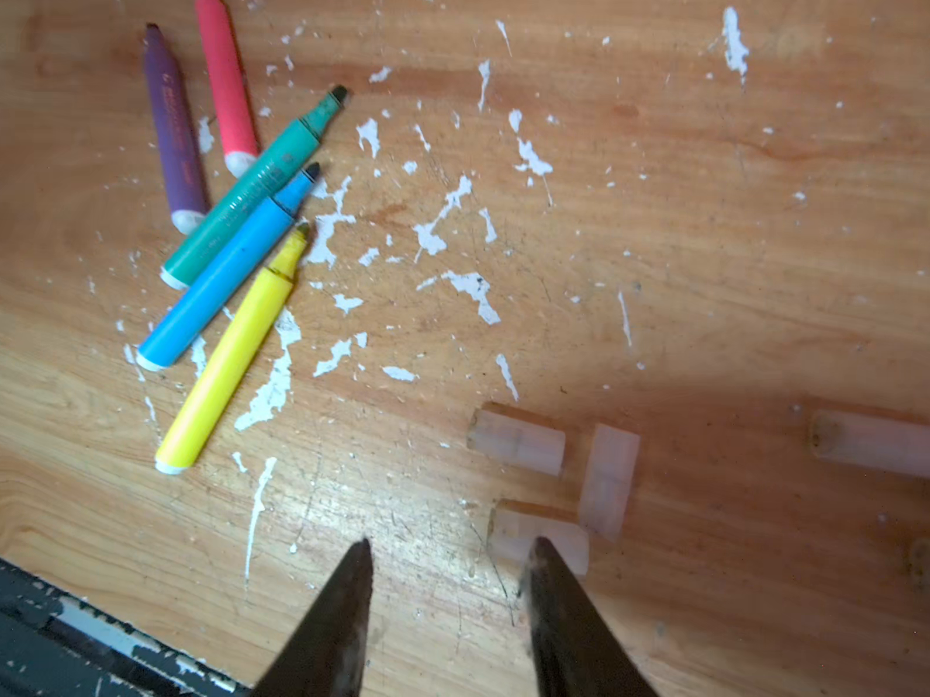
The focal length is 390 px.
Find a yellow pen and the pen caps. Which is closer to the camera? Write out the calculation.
Yellow pen: pixel (231, 354), depth ≈ 17.9 cm
Pen caps: pixel (515, 441), depth ≈ 14.8 cm
Comparison: 14.8 < 17.9
Answer: pen caps
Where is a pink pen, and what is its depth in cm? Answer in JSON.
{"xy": [225, 81], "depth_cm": 20.2}
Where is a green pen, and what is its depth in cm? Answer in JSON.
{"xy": [255, 184], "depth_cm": 18.8}
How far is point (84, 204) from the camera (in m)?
0.227
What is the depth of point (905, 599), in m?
0.127
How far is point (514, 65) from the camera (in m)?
0.180
